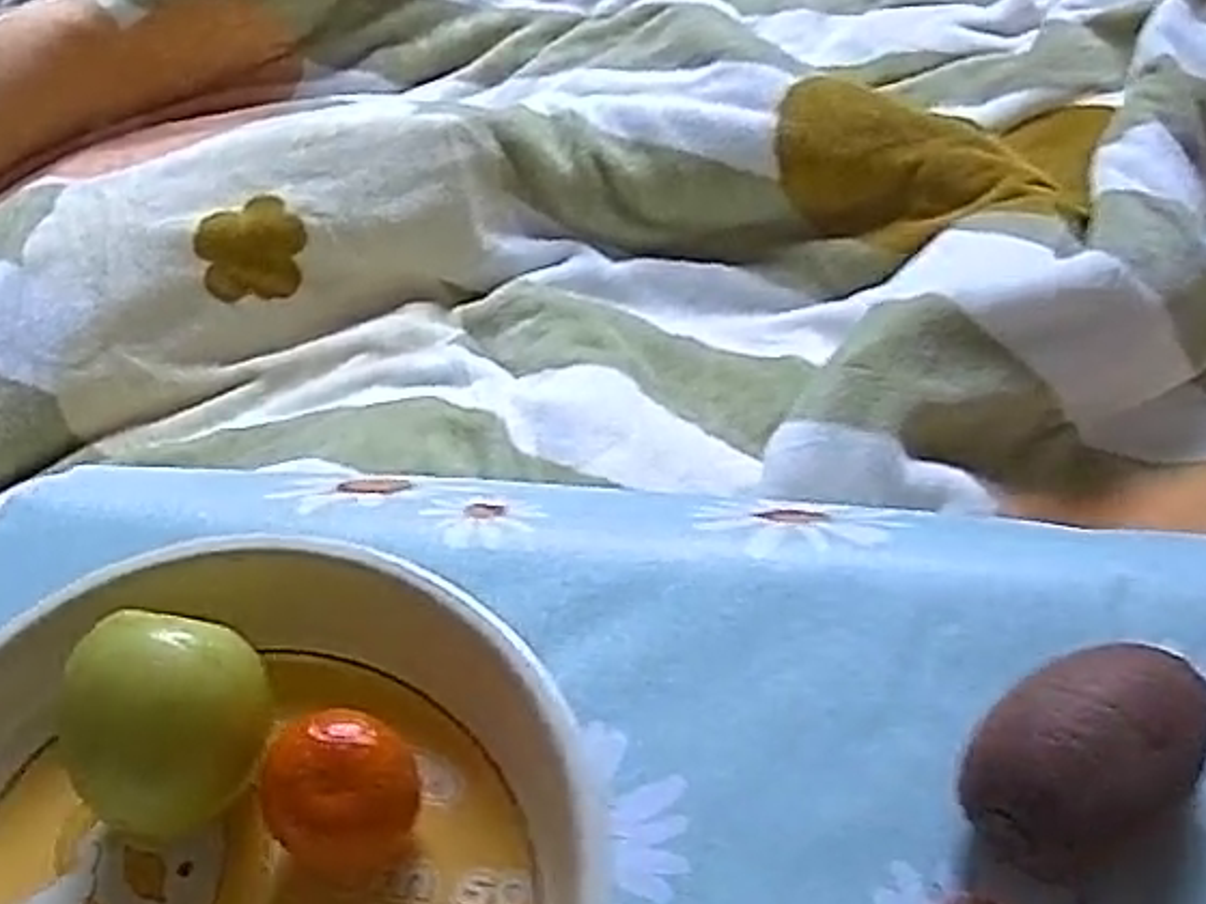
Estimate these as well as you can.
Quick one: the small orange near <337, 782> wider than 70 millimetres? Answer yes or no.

no

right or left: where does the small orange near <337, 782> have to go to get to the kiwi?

right

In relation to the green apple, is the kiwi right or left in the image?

right

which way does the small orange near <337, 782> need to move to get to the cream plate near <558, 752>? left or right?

right

